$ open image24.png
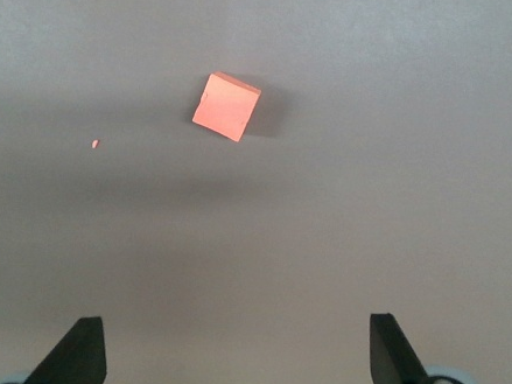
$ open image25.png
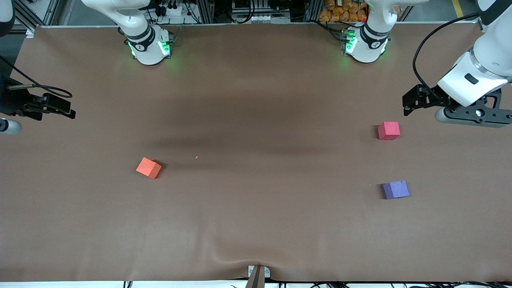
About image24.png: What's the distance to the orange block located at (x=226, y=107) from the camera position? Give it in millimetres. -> About 520 mm.
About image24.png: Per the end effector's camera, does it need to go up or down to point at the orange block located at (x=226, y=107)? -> Up.
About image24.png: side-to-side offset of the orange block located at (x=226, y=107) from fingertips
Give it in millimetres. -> Left 33 mm.
